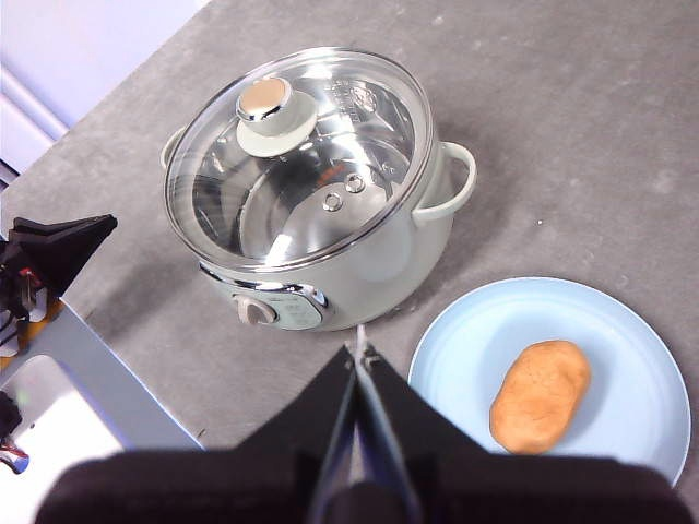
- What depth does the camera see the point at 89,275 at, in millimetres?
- 606 mm or so.
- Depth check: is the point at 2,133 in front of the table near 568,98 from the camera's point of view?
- Nope
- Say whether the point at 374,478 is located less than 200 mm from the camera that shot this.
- Yep
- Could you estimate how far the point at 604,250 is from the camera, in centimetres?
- Somewhere near 44.0 cm.
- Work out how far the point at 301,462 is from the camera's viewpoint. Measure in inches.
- Looks like 2.4 in.
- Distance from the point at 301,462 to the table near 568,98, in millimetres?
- About 566 mm apart.
